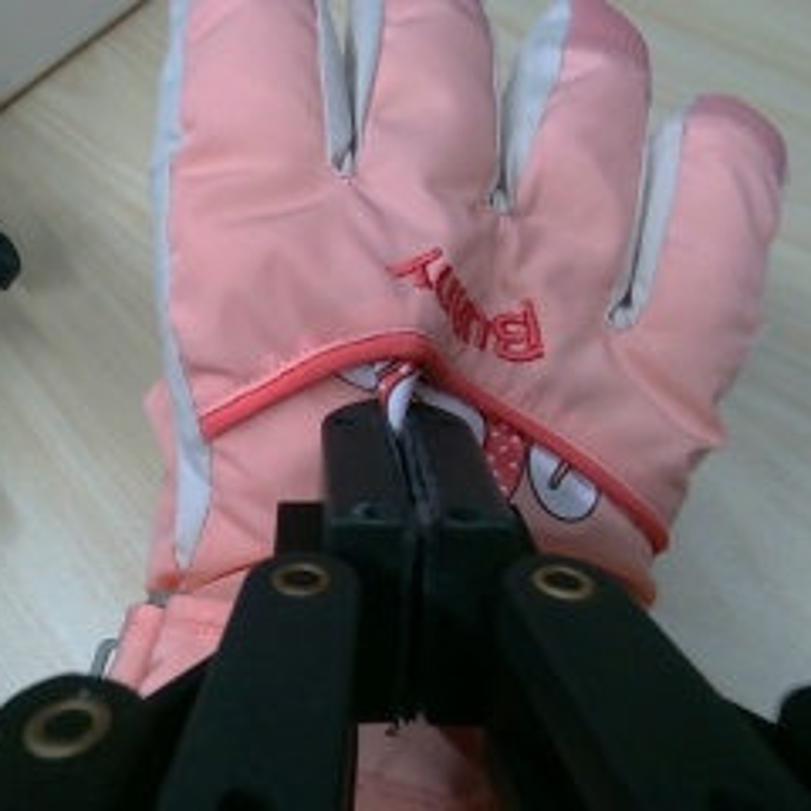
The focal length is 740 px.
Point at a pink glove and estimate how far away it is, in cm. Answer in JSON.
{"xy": [451, 244], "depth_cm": 9.9}
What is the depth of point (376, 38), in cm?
10.7
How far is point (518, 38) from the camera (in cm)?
27.9
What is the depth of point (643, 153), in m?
0.12
